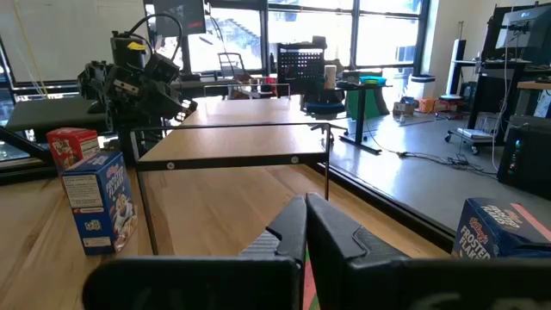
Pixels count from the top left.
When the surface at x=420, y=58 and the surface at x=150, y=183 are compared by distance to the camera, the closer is the surface at x=150, y=183.
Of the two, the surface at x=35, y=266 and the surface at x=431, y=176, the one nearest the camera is the surface at x=35, y=266.
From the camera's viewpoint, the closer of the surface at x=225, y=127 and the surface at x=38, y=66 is the surface at x=225, y=127.
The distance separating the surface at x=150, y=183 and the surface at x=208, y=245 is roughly 26.7 cm.
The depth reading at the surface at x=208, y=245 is 38.3 cm.
